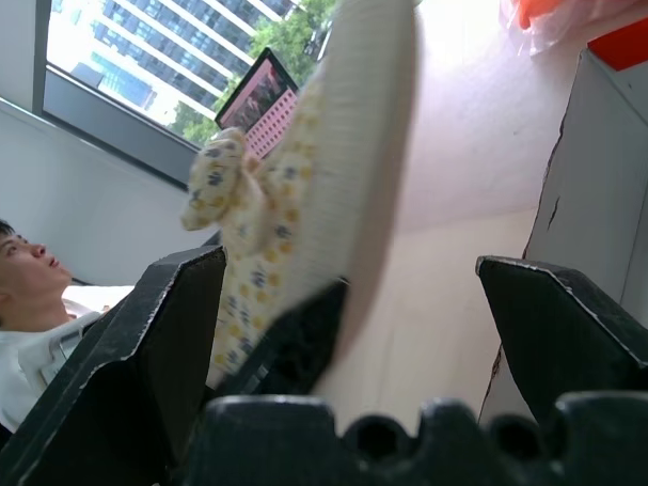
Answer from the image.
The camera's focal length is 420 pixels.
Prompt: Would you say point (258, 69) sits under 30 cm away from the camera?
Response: nope

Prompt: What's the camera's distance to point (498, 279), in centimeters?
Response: 9.5 cm

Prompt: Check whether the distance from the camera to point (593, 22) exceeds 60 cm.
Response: nope

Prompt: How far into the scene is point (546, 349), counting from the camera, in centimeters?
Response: 7.6 cm

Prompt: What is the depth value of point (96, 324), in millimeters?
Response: 64 mm

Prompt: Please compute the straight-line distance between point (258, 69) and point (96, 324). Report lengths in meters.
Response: 0.704 m

